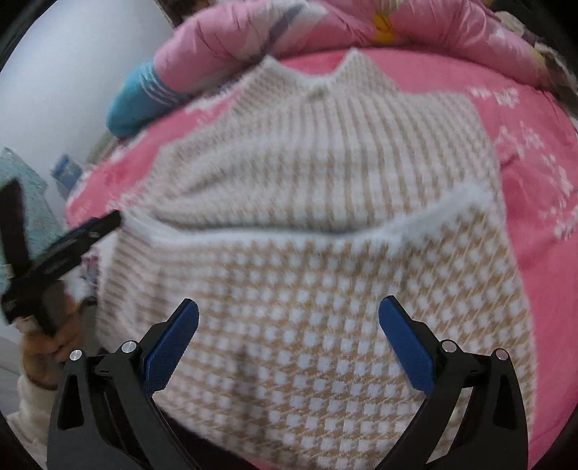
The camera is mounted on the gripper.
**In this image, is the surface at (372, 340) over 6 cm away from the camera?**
yes

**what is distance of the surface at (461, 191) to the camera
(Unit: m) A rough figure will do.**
0.12 m

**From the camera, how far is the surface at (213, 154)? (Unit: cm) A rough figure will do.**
23 cm

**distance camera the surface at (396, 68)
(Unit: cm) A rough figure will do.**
29 cm

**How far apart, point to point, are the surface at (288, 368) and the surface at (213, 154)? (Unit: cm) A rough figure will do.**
22 cm

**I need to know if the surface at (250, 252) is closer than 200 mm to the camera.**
yes

